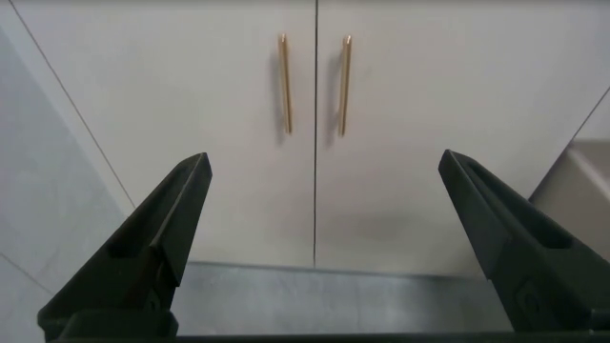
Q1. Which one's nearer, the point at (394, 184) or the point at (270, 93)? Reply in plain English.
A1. Looking at the point at (394, 184) and the point at (270, 93), what sits nearer the lens is the point at (270, 93).

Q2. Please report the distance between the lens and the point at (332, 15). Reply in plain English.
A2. Along the camera's viewing axis, the point at (332, 15) is 32.9 cm out.

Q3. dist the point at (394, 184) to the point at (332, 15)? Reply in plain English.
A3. Between the point at (394, 184) and the point at (332, 15), the distance is 26.3 cm.

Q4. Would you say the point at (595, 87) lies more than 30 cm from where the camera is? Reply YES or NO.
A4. YES

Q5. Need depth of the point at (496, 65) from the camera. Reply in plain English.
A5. The point at (496, 65) appears at a camera distance of 35.3 cm.

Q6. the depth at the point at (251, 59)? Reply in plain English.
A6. The camera sees the point at (251, 59) at a depth of 36.9 cm.

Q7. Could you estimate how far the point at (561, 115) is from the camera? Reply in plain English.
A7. The range from the camera to the point at (561, 115) is 39.0 cm.

